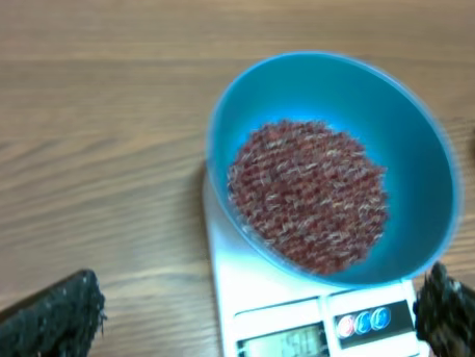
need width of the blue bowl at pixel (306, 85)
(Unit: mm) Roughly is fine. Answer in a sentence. The blue bowl at pixel (306, 85) is approximately 166 mm in width.
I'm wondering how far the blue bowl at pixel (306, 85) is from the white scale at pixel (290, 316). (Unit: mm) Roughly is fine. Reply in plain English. Straight-line distance, the white scale at pixel (290, 316) to the blue bowl at pixel (306, 85): 172 mm.
